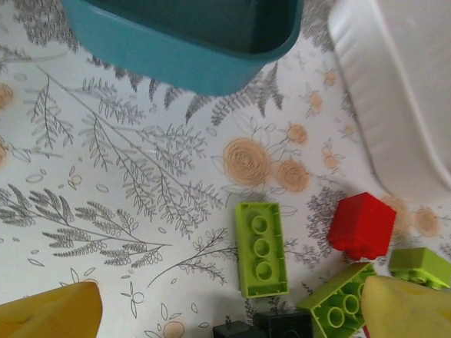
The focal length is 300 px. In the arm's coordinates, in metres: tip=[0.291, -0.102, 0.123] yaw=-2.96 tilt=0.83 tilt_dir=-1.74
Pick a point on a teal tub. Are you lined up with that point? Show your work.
Teal tub: pixel (201, 46)
Spot straight below the gripper: (170, 288)
Error right in the picture ≈ 0.000 m
Error up in the picture ≈ 0.131 m
Picture right, in the arm's axes = (cos(yaw), sin(yaw)) = (cos(-2.96), sin(-2.96)) = (-0.984, -0.181)
Picture up, in the arm's axes = (-sin(yaw), cos(yaw)) = (0.181, -0.984)
Move = error right · picture right + error up · picture up = 0.000 · (-0.984, -0.181) + 0.131 · (0.181, -0.984) = (0.024, -0.129) m
Goal = tip + move = (0.291, -0.102) + (0.024, -0.129) = (0.315, -0.231) m
Distance to move = √(0.024² + (-0.129)²) = 0.131 m
Lined up (within 0.02 m)? 0.131 ≥ 0.02, so no
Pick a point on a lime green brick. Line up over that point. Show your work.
Lime green brick: pixel (334, 305)
Spot straight below the gripper: (170, 288)
Error right in the picture ≈ 0.113 m
Error up in the picture ≈ -0.013 m
Picture right, in the arm's axes = (cos(yaw), sin(yaw)) = (cos(-2.96), sin(-2.96)) = (-0.984, -0.181)
Picture up, in the arm's axes = (-sin(yaw), cos(yaw)) = (0.181, -0.984)
Move = error right · picture right + error up · picture up = 0.113 · (-0.984, -0.181) + (-0.013) · (0.181, -0.984) = (-0.114, -0.008) m
Goal = tip + move = (0.291, -0.102) + (-0.114, -0.008) = (0.177, -0.110) m
Distance to move = √((-0.114)² + (-0.008)²) = 0.114 m
Lined up to begin with (within 0.02 m)? 0.114 ≥ 0.02, so no
